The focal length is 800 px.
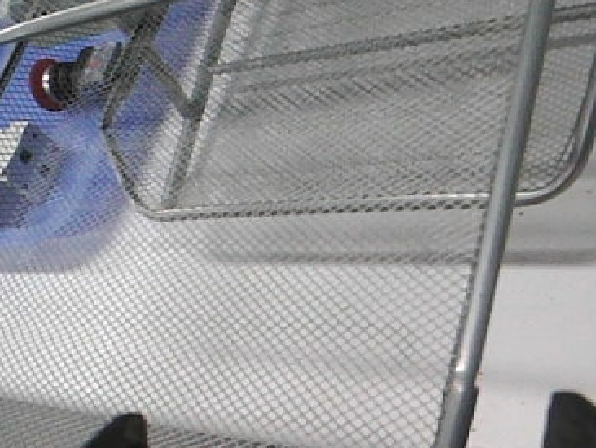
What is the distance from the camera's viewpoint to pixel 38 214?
1.670 ft

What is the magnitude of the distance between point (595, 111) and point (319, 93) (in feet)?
0.647

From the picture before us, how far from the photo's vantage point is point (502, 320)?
12.69 inches

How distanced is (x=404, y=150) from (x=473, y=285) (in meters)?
0.208

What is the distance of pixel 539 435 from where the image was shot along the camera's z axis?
291 mm

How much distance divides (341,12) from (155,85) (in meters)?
0.115

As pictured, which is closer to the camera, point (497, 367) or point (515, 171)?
point (515, 171)

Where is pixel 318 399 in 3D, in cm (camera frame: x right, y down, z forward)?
(0.9, 7.8, 35.2)

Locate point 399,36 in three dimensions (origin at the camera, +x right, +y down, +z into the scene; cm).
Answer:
(5.5, -10.0, 43.2)

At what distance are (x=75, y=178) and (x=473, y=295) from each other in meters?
0.363

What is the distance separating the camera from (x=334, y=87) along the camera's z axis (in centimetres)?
44.3

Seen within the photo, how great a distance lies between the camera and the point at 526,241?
33.5 cm

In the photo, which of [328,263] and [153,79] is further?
[153,79]

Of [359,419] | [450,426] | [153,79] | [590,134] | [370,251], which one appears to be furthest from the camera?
[153,79]

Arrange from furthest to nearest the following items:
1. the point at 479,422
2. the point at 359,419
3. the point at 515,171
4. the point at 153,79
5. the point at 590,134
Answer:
the point at 153,79
the point at 359,419
the point at 479,422
the point at 590,134
the point at 515,171

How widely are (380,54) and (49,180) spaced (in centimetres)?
22.5

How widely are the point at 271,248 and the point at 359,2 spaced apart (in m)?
0.156

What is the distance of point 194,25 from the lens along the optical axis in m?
0.482

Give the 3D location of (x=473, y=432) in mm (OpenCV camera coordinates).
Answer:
(68, 80, 305)

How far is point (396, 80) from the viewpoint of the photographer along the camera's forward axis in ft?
1.370

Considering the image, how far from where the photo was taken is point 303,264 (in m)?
0.400

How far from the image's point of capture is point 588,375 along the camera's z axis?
292mm

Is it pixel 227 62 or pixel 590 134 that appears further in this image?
pixel 227 62
